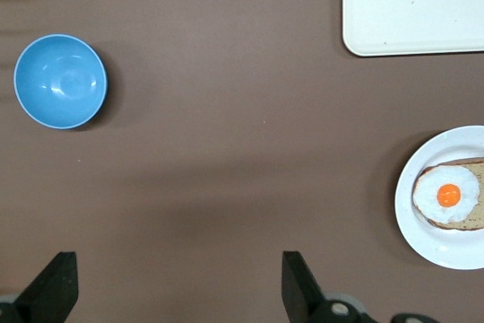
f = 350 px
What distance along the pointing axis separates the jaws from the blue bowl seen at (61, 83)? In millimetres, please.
382
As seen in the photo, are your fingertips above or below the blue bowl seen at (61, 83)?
below
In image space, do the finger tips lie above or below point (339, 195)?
below
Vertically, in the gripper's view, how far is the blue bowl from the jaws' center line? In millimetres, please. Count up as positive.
97
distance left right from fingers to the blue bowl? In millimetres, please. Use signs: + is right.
-209
